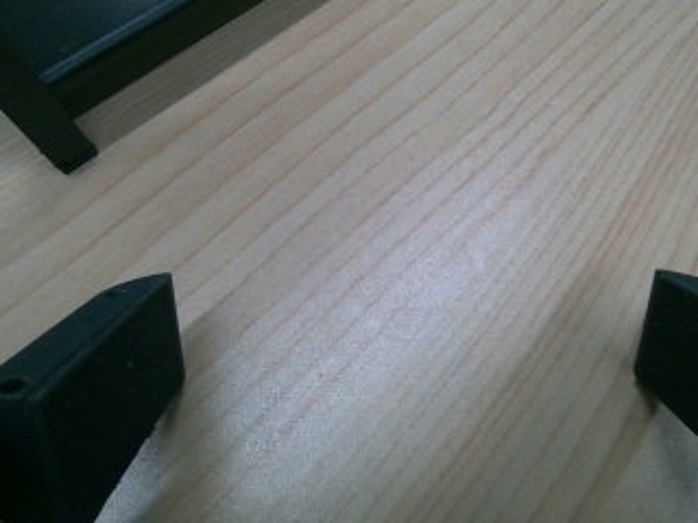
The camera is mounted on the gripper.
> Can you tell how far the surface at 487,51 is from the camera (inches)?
~4.0 in.
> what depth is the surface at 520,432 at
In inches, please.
~2.6 in.
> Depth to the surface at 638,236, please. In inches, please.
~3.2 in.
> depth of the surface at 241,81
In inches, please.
~3.8 in.
